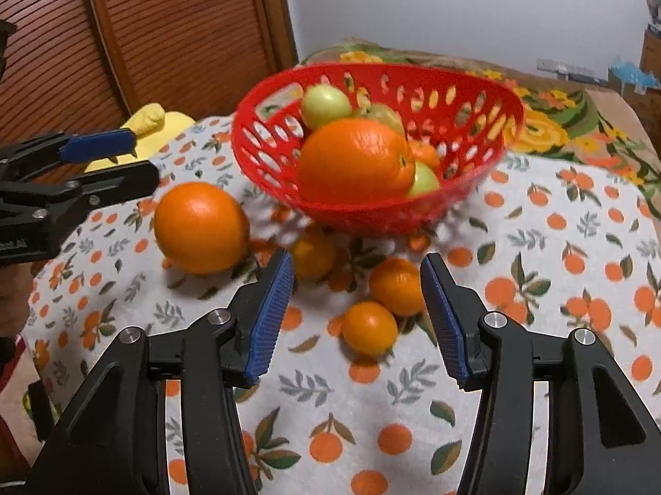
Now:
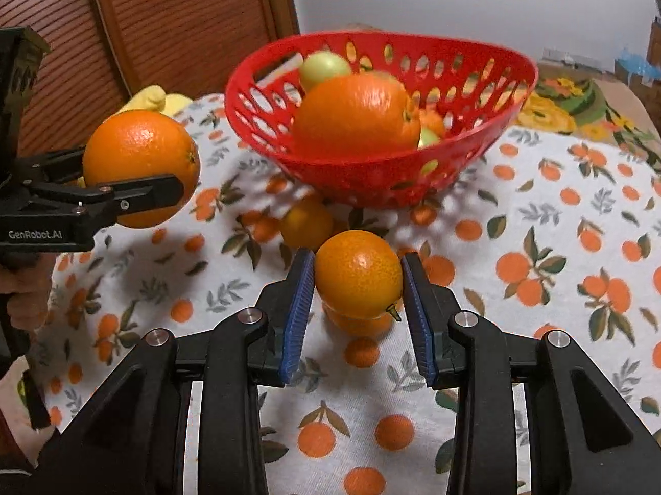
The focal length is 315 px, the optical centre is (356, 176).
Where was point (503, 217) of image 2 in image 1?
[492, 244]
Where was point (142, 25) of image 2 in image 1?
[140, 42]
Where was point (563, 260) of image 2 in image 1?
[547, 283]
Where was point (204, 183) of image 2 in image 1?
hidden
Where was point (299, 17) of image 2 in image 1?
[294, 32]
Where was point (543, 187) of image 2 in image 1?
[531, 213]
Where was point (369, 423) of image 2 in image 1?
[372, 432]
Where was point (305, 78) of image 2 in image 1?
[306, 111]
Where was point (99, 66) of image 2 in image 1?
[98, 82]
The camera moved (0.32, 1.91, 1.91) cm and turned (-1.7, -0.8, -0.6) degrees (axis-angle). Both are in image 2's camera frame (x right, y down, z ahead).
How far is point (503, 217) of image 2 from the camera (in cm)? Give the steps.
In image 1: (492, 244)
Lens distortion: too large to triangulate
Estimated depth ≈ 22.6 cm
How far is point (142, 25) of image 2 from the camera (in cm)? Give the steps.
In image 1: (140, 42)
Lens distortion: too large to triangulate
Estimated depth ≈ 69.8 cm
